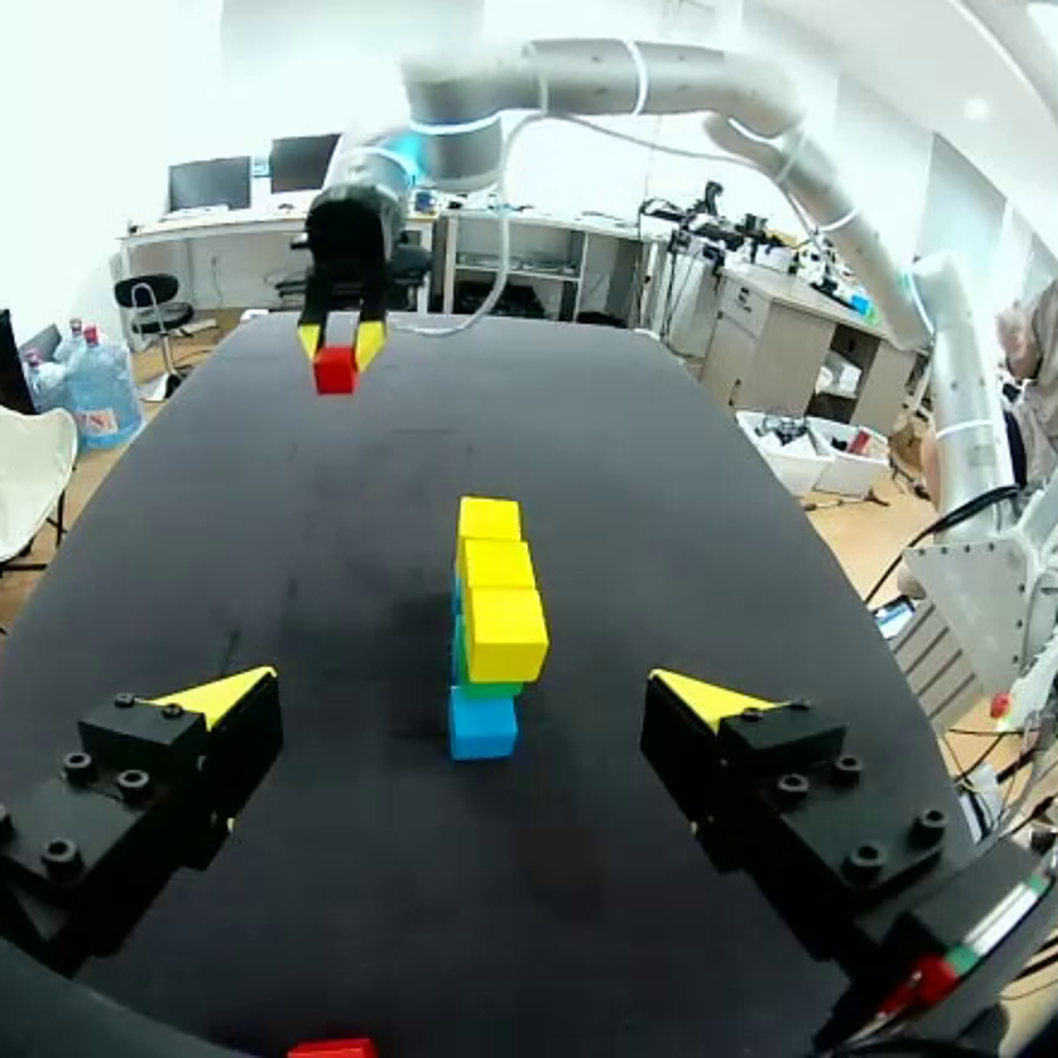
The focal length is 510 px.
the yellow cube at (502, 620) - width	1.3 inches.
the yellow cube at (502, 620) camera distance	8.1 inches.
